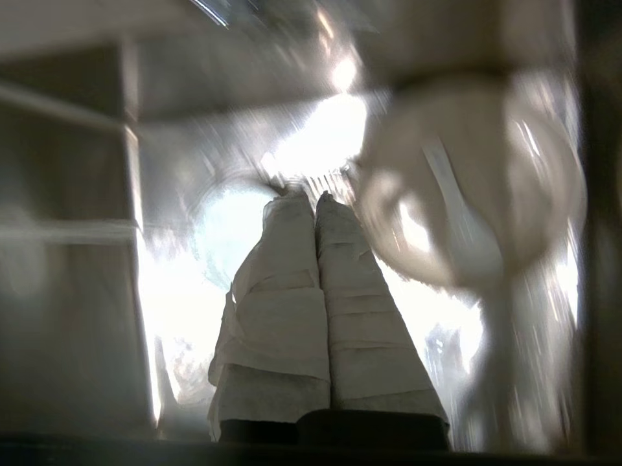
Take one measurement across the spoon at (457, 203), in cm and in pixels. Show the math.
Physical size ≈ 14.8 cm
Edges: (435, 138), (484, 281)
Apparent size = sqrt((484 - 435)^2 + (281 - 138)^2) = 151 px
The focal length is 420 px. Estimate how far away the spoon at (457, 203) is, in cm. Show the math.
Depth = focal length * physical size / apparent size = 420 * 14.8 / 151 = 41.2 cm
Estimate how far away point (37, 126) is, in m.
0.386
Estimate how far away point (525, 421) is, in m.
0.413
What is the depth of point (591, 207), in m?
0.369
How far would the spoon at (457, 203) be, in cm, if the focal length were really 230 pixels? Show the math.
Depth = focal length * physical size / apparent size = 230 * 14.8 / 151 = 22.5 cm
